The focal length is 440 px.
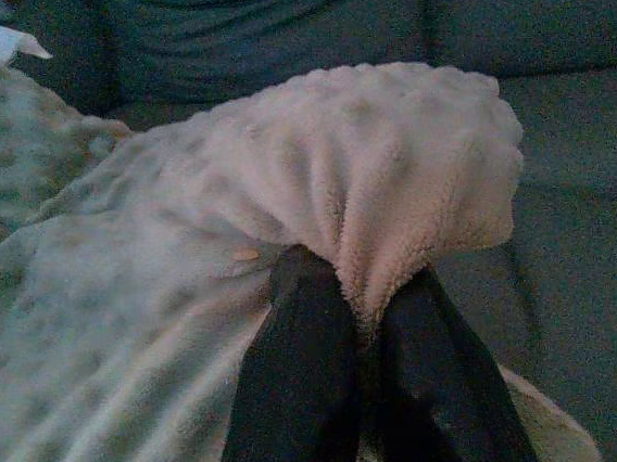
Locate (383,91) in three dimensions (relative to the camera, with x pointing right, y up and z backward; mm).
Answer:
(20, 36, -112)

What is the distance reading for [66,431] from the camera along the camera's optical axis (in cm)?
10.7

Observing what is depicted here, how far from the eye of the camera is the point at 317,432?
56mm

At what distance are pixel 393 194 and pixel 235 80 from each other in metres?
0.608

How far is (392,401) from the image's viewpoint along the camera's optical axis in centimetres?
6.6

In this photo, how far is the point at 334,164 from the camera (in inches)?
3.46

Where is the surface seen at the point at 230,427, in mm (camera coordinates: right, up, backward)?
(-10, -26, -59)

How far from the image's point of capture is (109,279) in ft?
0.422

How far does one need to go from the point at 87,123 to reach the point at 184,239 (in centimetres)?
11.9

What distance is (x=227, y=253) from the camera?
0.361ft

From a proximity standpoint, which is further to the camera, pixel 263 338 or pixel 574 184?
pixel 574 184

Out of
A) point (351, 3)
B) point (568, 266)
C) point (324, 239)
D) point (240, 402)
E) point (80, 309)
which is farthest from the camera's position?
point (351, 3)

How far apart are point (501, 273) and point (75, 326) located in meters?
0.309

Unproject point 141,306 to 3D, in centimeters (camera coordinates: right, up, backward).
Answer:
(-4.4, -2.0, -11.8)

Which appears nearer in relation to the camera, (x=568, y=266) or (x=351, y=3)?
(x=568, y=266)

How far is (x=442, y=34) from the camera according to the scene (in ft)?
2.036

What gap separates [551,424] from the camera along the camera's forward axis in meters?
0.077

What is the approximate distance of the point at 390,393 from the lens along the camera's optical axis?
0.217 ft

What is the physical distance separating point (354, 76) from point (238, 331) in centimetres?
8.0

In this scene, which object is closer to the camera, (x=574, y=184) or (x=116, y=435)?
(x=116, y=435)

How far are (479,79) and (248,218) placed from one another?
0.091m

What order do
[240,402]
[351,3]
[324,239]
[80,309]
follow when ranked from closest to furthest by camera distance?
[240,402] < [324,239] < [80,309] < [351,3]

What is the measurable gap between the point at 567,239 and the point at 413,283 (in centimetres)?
35.2
